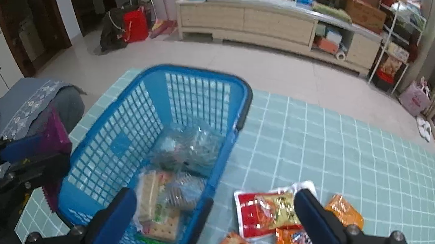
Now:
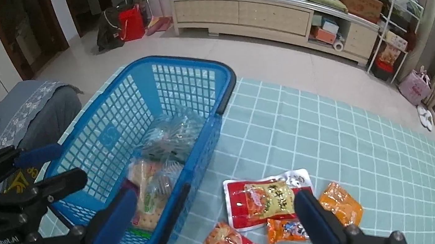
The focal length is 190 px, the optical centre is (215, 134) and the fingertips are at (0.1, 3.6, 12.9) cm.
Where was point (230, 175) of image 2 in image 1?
[240, 187]
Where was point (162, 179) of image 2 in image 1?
[174, 190]
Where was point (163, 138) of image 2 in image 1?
[176, 149]
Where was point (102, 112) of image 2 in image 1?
[114, 119]
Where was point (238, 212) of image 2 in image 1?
[249, 222]
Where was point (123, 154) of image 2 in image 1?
[132, 162]
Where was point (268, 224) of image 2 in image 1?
[277, 234]
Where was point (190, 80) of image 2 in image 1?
[204, 91]
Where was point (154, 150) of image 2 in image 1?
[165, 160]
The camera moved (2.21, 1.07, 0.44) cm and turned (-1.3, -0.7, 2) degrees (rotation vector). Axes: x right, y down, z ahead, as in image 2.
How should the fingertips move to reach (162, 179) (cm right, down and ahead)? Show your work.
Same point in image 1: (174, 190)
Lens distortion: small
Corrected for the turn = (174, 190) rotated by (1.3, 0.7, -2) degrees = (179, 187)
Disparity in x = 179 − 162 = 17 px
Pixels from centre = 179 − 215 = -36 px
Depth = (focal length × move right − pixels from centre × move ahead) / disparity = (190 × 2.21 − (-36) × 0.44) / 17 = (419.9 − (-15.84)) / 17 = 435.74 / 17 = 25.6 cm
Right of the camera ≈ -7.5 cm
Down from the camera ≈ 6.3 cm
Offset = (right, down, depth) − fingertips = (-7.5, 6.3, 25.6) − (0.1, 3.6, 12.9) = (-7.6, 2.7, 12.7) cm
Between the fingers? no
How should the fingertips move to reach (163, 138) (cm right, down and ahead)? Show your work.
Same point in image 1: (176, 149)
Lens distortion: small
Corrected for the turn = (176, 149) rotated by (1.3, 0.7, -2) degrees = (179, 146)
Disparity in x = 179 − 163 = 16 px
Pixels from centre = 179 − 215 = -36 px
Depth = (focal length × move right − pixels from centre × move ahead) / disparity = (190 × 2.21 − (-36) × 0.44) / 16 = (419.9 − (-15.84)) / 16 = 435.74 / 16 = 27.2 cm
Right of the camera = (x − centre x) × depth / focal length = (163 − 215) × 27.2 / 190 = -7.4 cm
Down from the camera = (y − centre y) × depth / focal length = (138 − 134) × 27.2 / 190 = 0.6 cm
Offset = (right, down, depth) − fingertips = (-7.4, 0.6, 27.2) − (0.1, 3.6, 12.9) = (-7.5, -3.0, 14.3) cm
Between the fingers? no
